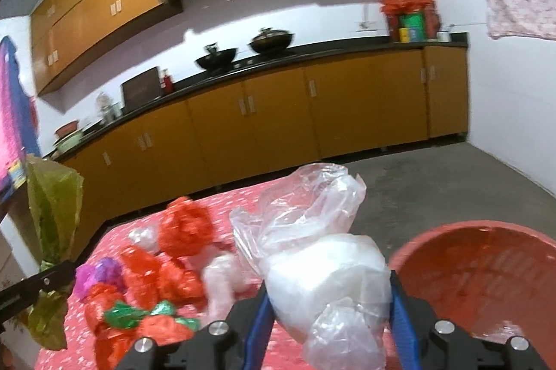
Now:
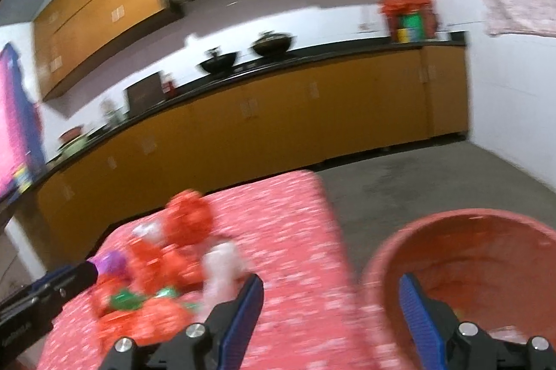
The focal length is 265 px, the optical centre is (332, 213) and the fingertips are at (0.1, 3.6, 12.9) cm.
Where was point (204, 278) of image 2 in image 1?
[202, 293]
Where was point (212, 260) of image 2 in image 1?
[210, 273]
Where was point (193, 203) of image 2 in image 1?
[190, 213]
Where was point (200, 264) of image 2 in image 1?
[198, 277]
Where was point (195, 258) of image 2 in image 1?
[192, 271]
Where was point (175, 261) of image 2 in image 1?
[172, 274]
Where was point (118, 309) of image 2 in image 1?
[113, 326]
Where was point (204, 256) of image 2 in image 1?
[201, 269]
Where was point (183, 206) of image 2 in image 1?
[179, 215]
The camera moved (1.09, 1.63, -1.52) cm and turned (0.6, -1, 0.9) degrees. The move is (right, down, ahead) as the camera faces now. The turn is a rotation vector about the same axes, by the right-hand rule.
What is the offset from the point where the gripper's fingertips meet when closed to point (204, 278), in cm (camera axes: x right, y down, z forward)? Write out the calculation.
Same point in image 1: (202, 293)
Lens distortion: too large to triangulate
Depth ≈ 27.0 cm
Right of the camera ≈ -14.6 cm
Down from the camera ≈ 7.5 cm
Offset = (right, down, depth) - fingertips = (-14.6, 7.5, 27.0) - (0.1, 3.6, 12.9) = (-14.7, 3.9, 14.1) cm
Between the fingers? no
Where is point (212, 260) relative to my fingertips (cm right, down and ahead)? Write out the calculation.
Same point in image 1: (210, 273)
Lens distortion: too large to triangulate
Depth ≈ 25.9 cm
Right of the camera ≈ -12.8 cm
Down from the camera ≈ 5.0 cm
Offset = (right, down, depth) - fingertips = (-12.8, 5.0, 25.9) - (0.1, 3.6, 12.9) = (-12.9, 1.4, 13.0) cm
Between the fingers? no
